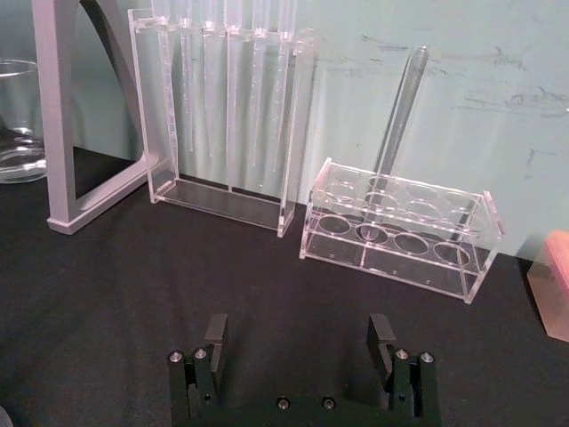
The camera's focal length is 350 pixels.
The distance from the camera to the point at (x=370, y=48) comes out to 311 millimeters.
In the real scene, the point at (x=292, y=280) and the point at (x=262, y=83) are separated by 196 millimeters, point to point.
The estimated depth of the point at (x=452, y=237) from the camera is 365 millimeters.
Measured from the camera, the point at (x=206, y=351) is 140 millimeters away.
